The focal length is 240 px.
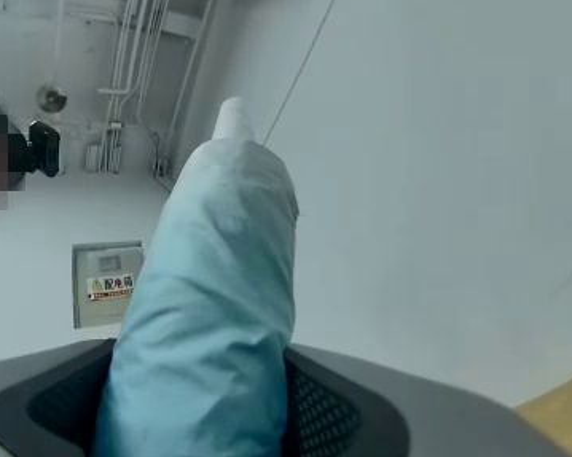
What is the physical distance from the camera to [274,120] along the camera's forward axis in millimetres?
1217

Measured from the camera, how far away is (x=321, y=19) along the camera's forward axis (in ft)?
2.951

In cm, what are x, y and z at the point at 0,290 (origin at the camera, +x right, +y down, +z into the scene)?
(-155.9, 39.3, 71.7)

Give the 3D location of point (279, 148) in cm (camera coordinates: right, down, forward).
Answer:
(-2.0, -40.6, 123.3)

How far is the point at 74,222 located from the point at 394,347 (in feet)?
6.640

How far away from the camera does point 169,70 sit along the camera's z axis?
1603 millimetres

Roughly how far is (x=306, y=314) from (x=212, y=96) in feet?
5.154

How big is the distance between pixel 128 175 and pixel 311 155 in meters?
1.785

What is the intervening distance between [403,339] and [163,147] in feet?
7.409

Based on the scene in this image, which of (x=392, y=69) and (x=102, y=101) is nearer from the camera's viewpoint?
(x=392, y=69)

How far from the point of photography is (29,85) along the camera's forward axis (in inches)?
36.95

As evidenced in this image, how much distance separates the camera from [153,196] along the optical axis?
189.8 centimetres

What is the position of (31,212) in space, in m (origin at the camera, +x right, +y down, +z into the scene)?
(-1.832, -0.116, 1.116)

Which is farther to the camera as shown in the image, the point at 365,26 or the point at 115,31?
the point at 115,31

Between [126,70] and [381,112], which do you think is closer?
[381,112]

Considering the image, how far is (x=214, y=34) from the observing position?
1.469 meters

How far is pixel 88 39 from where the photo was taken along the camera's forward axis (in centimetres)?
103.5

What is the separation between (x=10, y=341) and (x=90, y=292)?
54.6cm

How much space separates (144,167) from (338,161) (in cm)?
189.1

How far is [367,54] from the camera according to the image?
0.823 m

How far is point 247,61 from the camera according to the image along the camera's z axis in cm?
128.2
